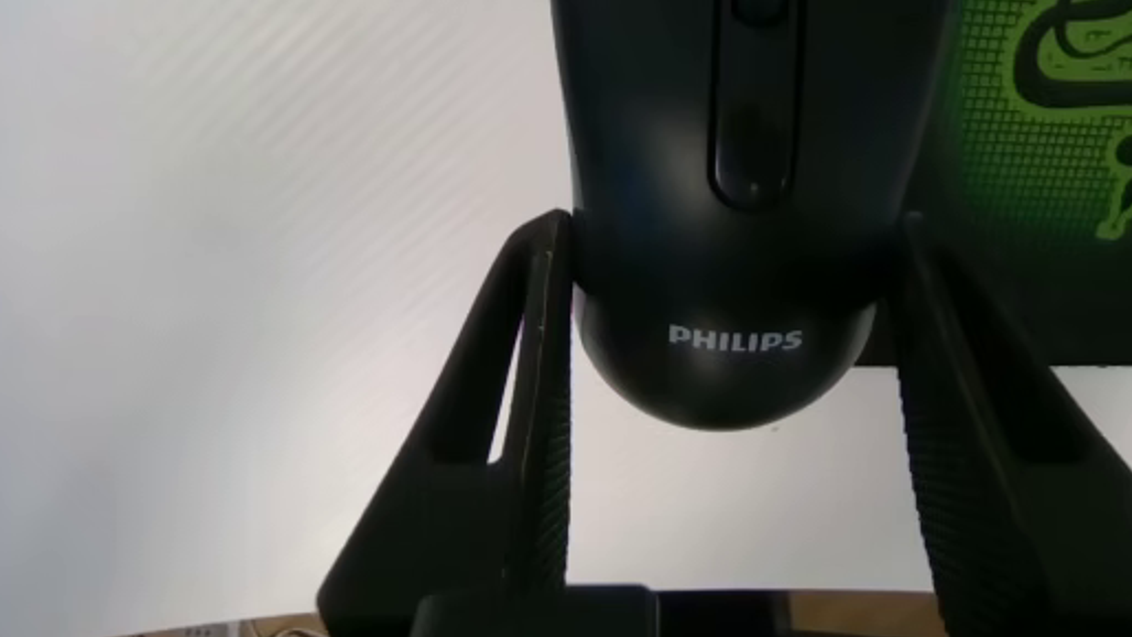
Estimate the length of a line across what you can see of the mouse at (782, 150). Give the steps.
Physical size ≈ 5.1 cm
Opposite edges: (571, 150), (917, 150)
Size in pixels = 917 - 571 = 346 px
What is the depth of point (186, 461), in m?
0.249
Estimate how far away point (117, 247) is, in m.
0.214
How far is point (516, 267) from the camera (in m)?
0.112
